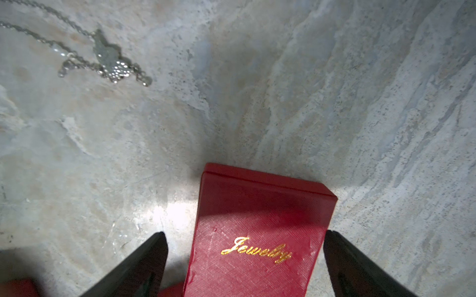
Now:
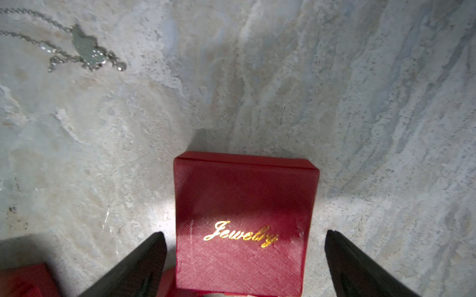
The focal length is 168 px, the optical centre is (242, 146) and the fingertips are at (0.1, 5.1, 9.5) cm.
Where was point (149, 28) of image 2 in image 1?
[181, 46]
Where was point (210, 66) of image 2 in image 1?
[240, 93]
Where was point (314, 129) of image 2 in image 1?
[328, 161]
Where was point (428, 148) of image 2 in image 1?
[418, 185]
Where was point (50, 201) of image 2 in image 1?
[45, 214]
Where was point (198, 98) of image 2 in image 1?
[224, 123]
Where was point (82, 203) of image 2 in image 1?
[83, 217]
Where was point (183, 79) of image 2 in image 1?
[211, 102]
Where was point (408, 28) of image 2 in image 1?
[417, 83]
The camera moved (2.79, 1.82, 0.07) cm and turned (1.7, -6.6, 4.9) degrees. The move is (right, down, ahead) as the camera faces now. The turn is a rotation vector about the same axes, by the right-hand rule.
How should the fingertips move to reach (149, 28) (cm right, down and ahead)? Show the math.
Same point in image 1: (181, 46)
Lens distortion: small
Without the rotation = (181, 46) rotated by (-1.7, 6.6, -4.9) degrees = (195, 61)
Disparity in x = 195 − 149 = 46 px
Pixels from centre = 195 − 242 = -47 px
Depth = (focal length × move right − pixels from centre × move ahead) ÷ disparity = (168 × 2.79 − (-47) × 0.07) ÷ 46 = (468.72 − (-3.29)) ÷ 46 = 472.01 ÷ 46 = 10.3 cm
Right of the camera ≈ -5.8 cm
Down from the camera ≈ -6.8 cm
Offset = (right, down, depth) − fingertips = (-5.8, -6.8, 10.3) − (0.1, 5.1, 9.5) = (-5.9, -11.9, 0.8) cm
Between the fingers? no
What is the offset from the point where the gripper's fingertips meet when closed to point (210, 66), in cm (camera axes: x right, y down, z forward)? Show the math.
Same point in image 1: (240, 93)
Lens distortion: small
Without the rotation = (240, 93) rotated by (-1.7, 6.6, -4.9) degrees = (255, 98)
Disparity in x = 255 − 210 = 45 px
Pixels from centre = 255 − 242 = 13 px
Depth = (focal length × move right − pixels from centre × move ahead) ÷ disparity = (168 × 2.79 − 13 × 0.07) ÷ 45 = (468.72 − 0.91) ÷ 45 = 467.81 ÷ 45 = 10.4 cm
Right of the camera ≈ -2.0 cm
Down from the camera ≈ -4.6 cm
Offset = (right, down, depth) − fingertips = (-2.0, -4.6, 10.4) − (0.1, 5.1, 9.5) = (-2.1, -9.7, 0.9) cm
Between the fingers? no
